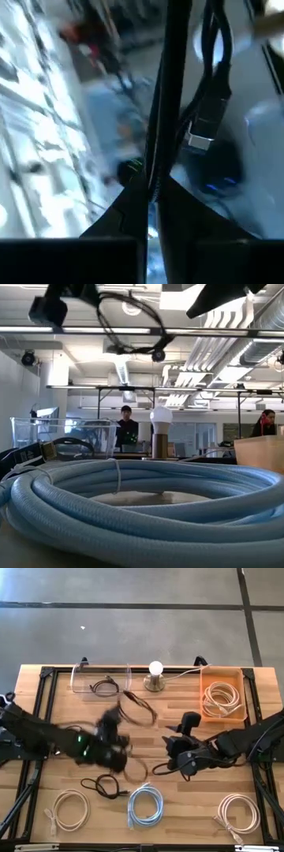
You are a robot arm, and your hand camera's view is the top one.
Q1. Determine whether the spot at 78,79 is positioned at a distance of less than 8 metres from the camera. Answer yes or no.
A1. Yes

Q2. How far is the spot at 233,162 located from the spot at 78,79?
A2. 2.6 metres

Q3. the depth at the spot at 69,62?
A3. 3.8 metres

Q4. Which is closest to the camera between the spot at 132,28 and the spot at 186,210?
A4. The spot at 186,210

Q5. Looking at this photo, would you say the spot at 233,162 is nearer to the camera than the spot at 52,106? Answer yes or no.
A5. Yes

